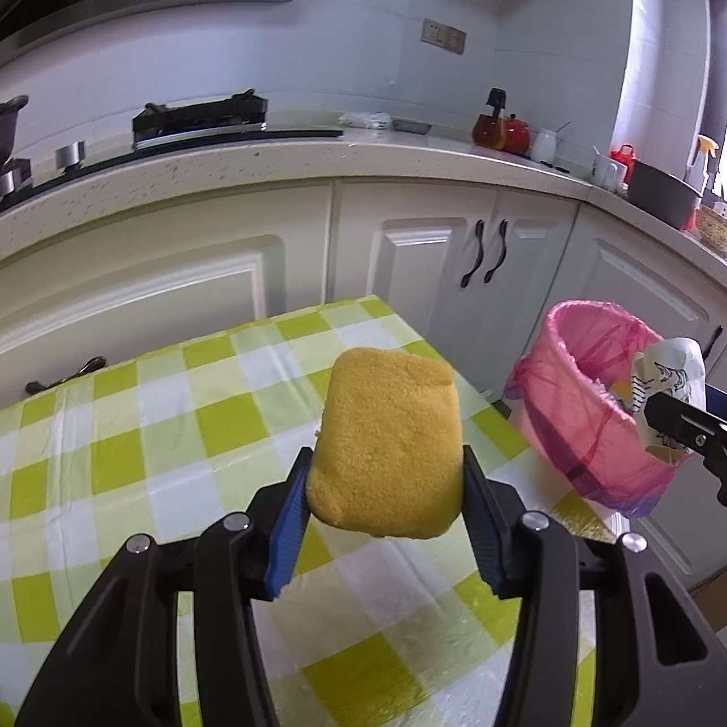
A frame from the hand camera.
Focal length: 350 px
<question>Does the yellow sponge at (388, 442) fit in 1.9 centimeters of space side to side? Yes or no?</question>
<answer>no</answer>
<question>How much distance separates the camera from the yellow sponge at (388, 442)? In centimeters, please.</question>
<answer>roughly 11.0 centimeters</answer>
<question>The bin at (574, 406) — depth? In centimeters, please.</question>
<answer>roughly 28.1 centimeters</answer>
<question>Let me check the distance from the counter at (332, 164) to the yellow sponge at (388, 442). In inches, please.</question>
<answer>roughly 12.4 inches</answer>
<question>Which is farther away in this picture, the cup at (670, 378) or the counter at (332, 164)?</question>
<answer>the counter</answer>
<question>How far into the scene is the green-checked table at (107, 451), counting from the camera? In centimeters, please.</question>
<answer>roughly 22.5 centimeters</answer>
